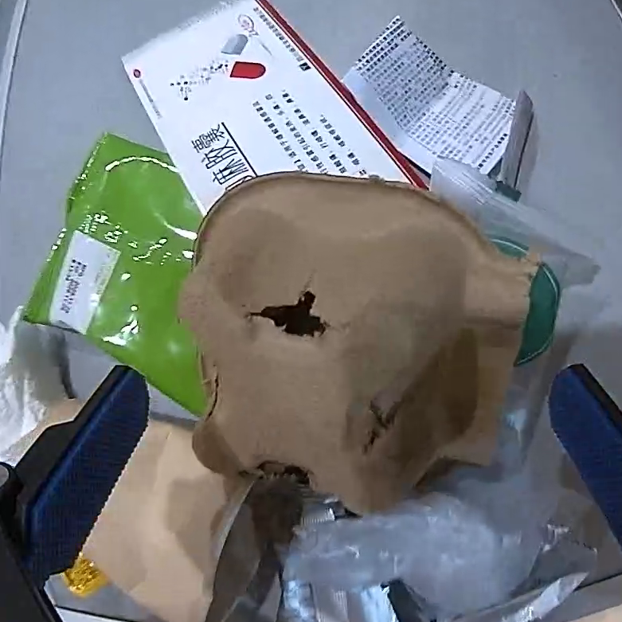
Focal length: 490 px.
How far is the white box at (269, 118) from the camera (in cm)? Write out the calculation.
Actual size ≈ 7.2 cm
Opposite edges: (179, 172), (337, 79)
Size in pixels = √((337 - 179)² + (172 - 79)²) = 183 px
Depth = focal length × actual size / size in pixels = 490 × 7.2 / 183 = 19.3 cm
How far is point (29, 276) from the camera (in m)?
0.209
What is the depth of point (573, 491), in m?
0.143
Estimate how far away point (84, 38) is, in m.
0.240
